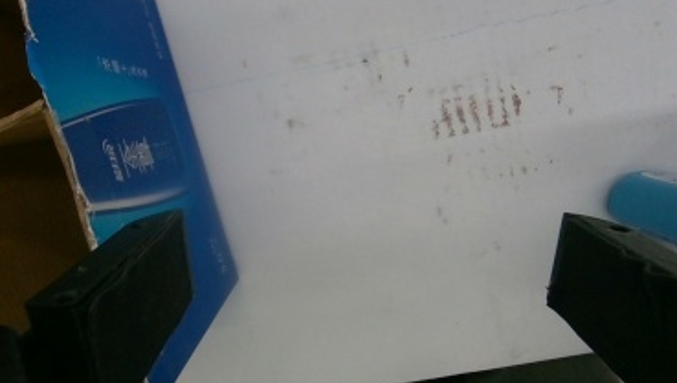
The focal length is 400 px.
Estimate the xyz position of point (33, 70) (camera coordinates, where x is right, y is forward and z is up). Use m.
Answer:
(-0.123, 0.158, 0.049)

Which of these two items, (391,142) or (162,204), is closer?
(162,204)

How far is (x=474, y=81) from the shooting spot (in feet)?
1.041

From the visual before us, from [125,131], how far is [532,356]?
0.385 meters

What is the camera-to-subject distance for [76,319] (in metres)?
0.059

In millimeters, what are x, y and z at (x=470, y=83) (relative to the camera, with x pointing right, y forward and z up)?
(104, 318, 85)

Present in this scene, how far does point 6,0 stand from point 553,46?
392 millimetres

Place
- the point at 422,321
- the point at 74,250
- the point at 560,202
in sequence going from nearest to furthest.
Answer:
the point at 74,250
the point at 560,202
the point at 422,321

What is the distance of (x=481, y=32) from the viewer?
31.0cm

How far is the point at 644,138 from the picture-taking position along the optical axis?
328mm

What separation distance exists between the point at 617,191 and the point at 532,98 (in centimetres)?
10.4

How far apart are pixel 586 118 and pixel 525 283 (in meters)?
0.147

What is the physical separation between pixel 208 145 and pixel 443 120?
0.192 metres

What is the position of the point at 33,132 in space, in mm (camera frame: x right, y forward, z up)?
(-172, 220, 33)

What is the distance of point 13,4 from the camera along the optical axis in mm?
271

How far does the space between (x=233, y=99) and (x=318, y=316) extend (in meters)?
0.202

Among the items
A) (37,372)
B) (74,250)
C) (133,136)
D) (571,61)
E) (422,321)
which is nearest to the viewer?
(37,372)

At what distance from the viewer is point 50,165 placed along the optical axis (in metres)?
0.279

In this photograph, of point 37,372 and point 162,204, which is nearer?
point 37,372

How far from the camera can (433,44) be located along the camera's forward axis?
311 millimetres

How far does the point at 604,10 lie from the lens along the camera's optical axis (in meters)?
0.307

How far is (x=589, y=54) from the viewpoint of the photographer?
314mm

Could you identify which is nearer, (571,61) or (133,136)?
(133,136)
